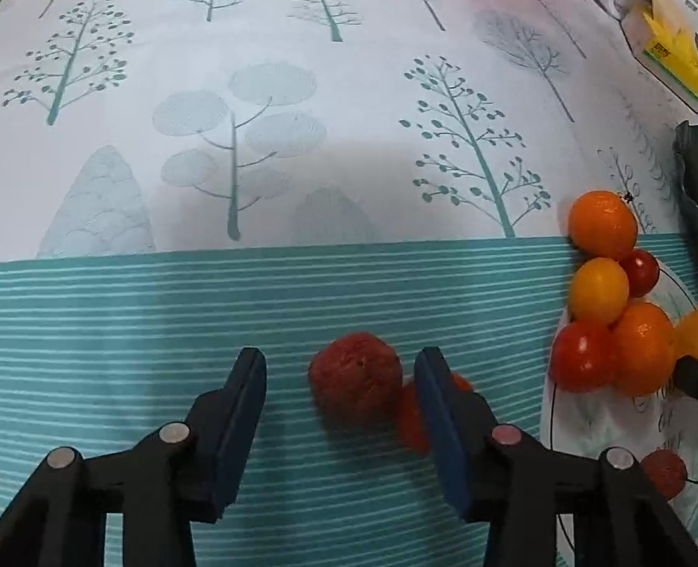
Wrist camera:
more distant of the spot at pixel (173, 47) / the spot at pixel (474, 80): spot at pixel (474, 80)
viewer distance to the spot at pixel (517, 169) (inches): 7.7
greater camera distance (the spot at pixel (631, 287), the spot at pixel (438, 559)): spot at pixel (631, 287)
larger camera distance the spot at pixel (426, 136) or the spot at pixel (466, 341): spot at pixel (426, 136)
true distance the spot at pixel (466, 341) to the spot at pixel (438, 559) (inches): 3.6
